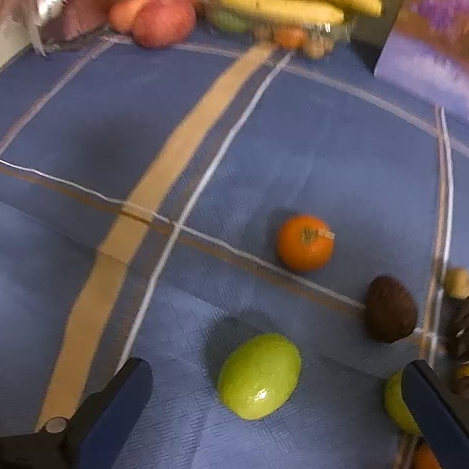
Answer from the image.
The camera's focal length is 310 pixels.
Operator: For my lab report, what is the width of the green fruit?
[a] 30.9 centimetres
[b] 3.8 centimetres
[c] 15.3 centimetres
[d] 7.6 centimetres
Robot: [b]
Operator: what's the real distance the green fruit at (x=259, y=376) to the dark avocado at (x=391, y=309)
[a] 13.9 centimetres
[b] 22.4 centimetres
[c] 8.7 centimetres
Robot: [c]
